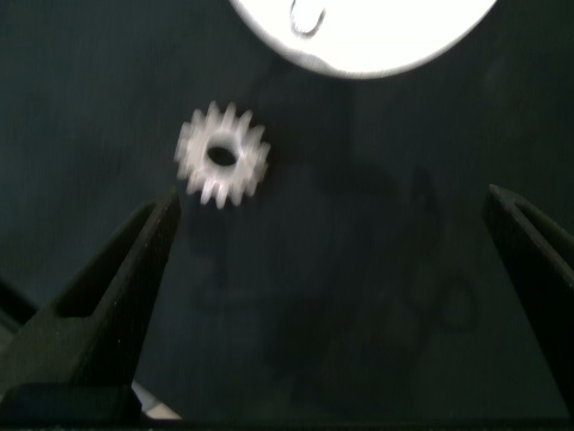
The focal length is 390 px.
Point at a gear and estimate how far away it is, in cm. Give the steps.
Pixel: (217, 131)
Endpoints: (211, 197), (234, 105)
Size in pixels = √((234 − 211)² + (197 − 105)²) = 95 px
True size ≈ 4.3 cm
Distance = focal length × true size / size in pixels = 390 × 4.3 / 95 = 17.7 cm
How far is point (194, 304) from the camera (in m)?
0.222
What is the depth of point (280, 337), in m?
0.226
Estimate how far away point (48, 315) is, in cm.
7.5
